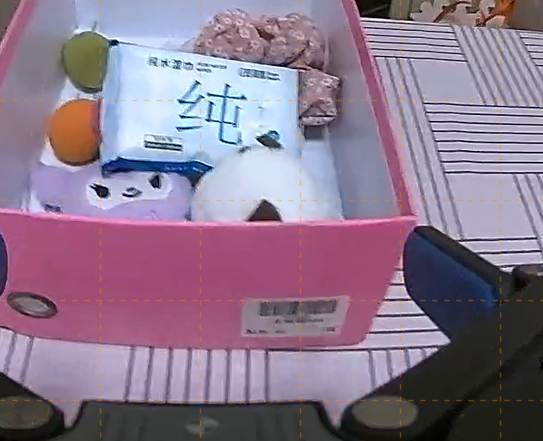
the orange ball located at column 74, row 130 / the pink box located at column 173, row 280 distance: 0.16 m
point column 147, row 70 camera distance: 0.36 m
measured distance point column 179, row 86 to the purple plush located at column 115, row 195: 0.08 m
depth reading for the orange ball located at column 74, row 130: 0.38 m
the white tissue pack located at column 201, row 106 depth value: 0.37 m
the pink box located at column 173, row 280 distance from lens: 0.27 m
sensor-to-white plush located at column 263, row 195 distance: 0.30 m
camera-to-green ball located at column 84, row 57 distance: 0.43 m
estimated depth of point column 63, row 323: 0.30 m
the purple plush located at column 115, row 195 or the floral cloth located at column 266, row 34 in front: The purple plush
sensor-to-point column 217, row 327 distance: 0.31 m
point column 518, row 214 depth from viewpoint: 0.41 m
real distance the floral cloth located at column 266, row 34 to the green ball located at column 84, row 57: 0.14 m
